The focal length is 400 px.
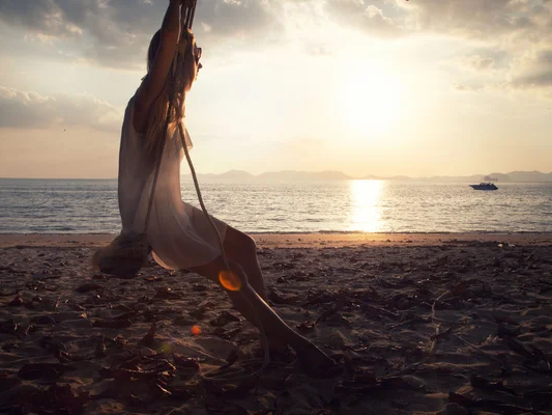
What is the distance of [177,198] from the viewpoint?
344cm

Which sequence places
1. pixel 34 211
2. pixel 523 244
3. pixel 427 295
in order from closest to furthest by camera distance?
pixel 427 295, pixel 523 244, pixel 34 211

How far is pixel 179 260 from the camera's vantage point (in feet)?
10.5

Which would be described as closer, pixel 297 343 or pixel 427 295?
pixel 297 343

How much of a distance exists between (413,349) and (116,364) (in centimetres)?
266

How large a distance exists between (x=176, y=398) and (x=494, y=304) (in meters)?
4.23

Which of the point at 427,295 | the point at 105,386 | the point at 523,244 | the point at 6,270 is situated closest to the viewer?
the point at 105,386

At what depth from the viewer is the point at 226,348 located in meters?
3.90

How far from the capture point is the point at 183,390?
2936 millimetres

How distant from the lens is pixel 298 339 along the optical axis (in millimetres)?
3342

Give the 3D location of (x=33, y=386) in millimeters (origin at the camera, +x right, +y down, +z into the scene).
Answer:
(-1793, 1323, 2991)

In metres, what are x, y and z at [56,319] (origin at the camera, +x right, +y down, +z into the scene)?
(-2.51, 1.28, 4.62)

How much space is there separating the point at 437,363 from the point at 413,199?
77.7 m

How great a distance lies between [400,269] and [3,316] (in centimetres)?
652

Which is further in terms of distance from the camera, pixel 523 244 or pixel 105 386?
pixel 523 244

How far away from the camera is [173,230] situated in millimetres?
3246

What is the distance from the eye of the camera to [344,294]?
5.59 m

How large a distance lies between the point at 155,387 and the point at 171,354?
2.47 feet

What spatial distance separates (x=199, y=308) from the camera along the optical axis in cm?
510

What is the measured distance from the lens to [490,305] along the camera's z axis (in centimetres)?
514

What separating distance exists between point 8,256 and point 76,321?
739 centimetres

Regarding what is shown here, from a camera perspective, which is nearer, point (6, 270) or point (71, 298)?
point (71, 298)

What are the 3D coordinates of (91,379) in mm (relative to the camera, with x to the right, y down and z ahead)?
(-1442, 1342, 3158)
